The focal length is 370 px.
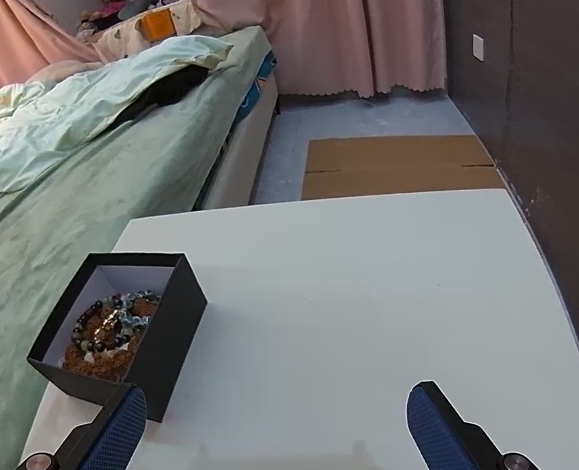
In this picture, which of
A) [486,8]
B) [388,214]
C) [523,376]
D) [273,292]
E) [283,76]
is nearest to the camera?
[523,376]

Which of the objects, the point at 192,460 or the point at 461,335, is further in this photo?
the point at 461,335

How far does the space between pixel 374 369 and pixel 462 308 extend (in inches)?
3.33

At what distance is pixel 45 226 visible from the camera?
48.0 cm

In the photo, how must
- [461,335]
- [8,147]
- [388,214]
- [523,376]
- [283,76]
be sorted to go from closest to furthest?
[523,376]
[461,335]
[388,214]
[8,147]
[283,76]

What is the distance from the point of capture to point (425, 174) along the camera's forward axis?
3.773 ft

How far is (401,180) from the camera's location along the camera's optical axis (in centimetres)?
113.7

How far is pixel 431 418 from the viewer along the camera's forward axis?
0.09 m

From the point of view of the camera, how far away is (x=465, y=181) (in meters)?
1.08

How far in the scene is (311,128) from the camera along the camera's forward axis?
5.008 ft

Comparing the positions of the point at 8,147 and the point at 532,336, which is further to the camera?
the point at 8,147

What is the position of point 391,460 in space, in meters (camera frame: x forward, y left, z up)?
(0.182, -0.062, -0.131)

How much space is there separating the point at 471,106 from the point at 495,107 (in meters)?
0.27

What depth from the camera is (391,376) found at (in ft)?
0.74

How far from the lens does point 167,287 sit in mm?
245

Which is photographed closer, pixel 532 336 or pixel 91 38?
pixel 532 336

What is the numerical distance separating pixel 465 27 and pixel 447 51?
0.988ft

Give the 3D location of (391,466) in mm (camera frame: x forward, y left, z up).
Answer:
(179, -62, -133)

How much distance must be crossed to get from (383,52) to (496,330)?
152.1cm

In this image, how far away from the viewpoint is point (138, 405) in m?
0.09

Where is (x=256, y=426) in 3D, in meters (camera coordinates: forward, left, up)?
(0.215, 0.021, -0.123)

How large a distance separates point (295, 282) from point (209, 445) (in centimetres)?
14.9

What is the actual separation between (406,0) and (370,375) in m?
1.57
